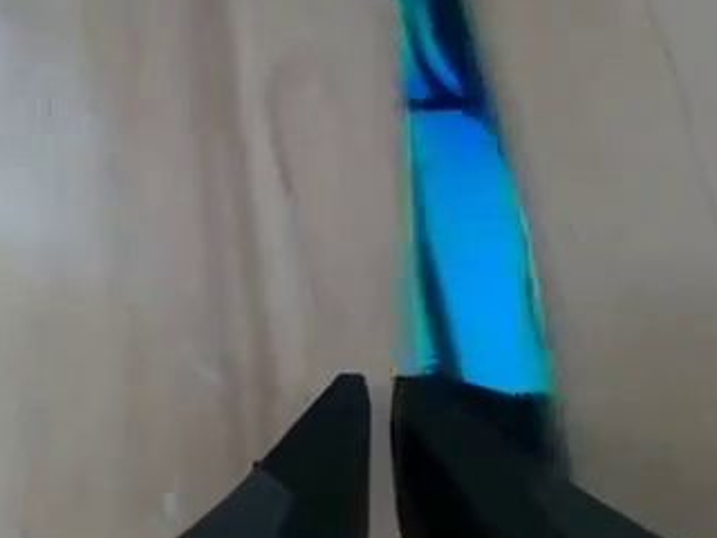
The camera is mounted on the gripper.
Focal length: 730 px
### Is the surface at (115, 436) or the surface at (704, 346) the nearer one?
surface at (704, 346)

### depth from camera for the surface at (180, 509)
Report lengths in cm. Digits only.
12

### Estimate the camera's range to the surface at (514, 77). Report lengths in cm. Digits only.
11

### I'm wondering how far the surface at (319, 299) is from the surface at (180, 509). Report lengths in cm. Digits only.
4

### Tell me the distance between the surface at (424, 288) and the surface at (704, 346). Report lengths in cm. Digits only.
4

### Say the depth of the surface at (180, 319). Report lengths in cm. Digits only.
13

